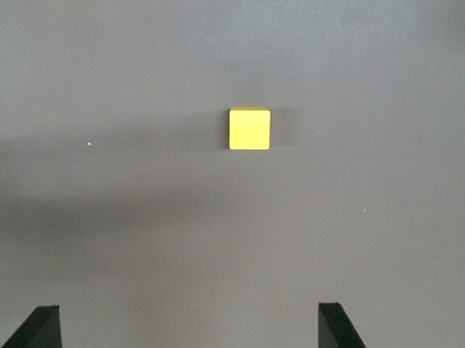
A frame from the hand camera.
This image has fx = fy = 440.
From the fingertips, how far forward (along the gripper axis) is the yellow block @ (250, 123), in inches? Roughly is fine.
15
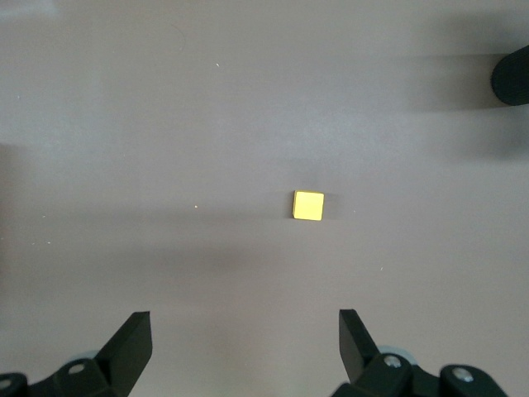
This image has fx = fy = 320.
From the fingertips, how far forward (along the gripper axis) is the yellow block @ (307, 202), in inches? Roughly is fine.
17
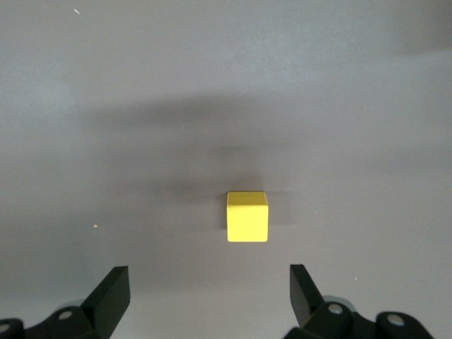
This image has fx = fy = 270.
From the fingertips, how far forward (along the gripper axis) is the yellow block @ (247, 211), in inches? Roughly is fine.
7
